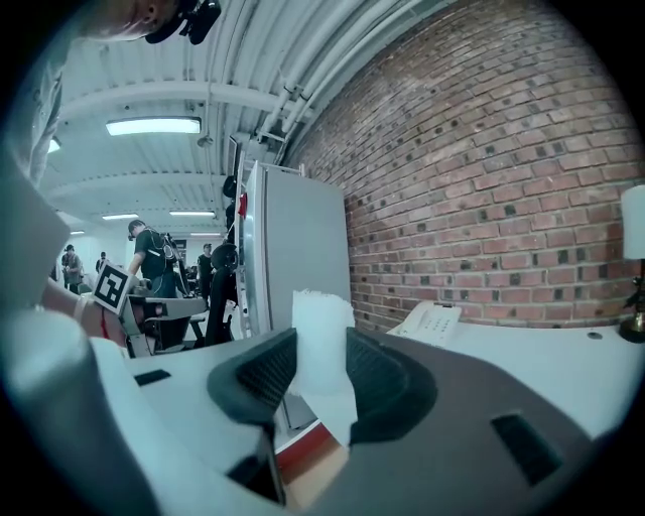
I need to know if the spot at pixel 447,157 is closer than 0.9 m to the camera. (yes/no)

Yes

Tell me the distance from the viewpoint to the spot at pixel 427,281. Tell me briefly.

Roughly 0.580 m from the viewpoint.

Looking at this photo, what's the depth of the spot at pixel 333,273? Tell me briefly.

Around 0.835 m.

What's the distance from my viewpoint to the spot at pixel 211,226? Tell me briefly.

Approximately 3.662 m.

What's the distance from my viewpoint to the spot at pixel 339,170? Tell me briefly.

The depth is 1.040 m.

Which is farther away in this picture, the spot at pixel 330,304 or the spot at pixel 440,262? Tell me briefly.

The spot at pixel 440,262 is further.

